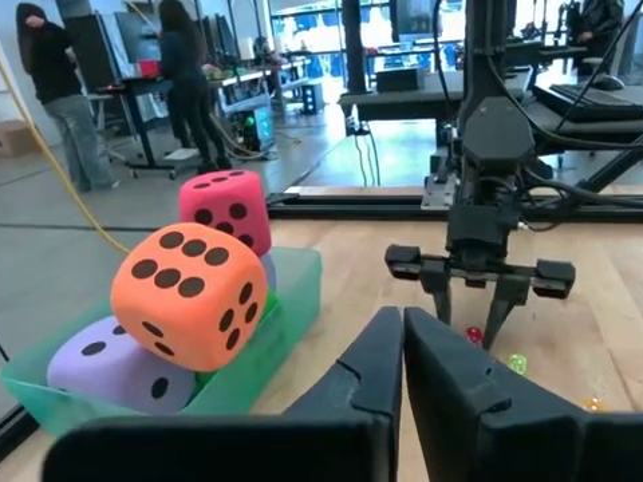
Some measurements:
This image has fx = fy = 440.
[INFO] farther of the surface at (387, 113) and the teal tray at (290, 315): The surface at (387, 113).
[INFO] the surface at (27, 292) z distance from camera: 242.4 cm.
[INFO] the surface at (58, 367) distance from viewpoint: 34.4 cm.
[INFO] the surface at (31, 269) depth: 269.1 cm.
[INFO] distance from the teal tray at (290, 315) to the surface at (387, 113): 78.5 cm.
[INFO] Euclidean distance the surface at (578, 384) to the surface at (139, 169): 472.2 cm.
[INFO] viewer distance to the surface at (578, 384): 35.2 cm.
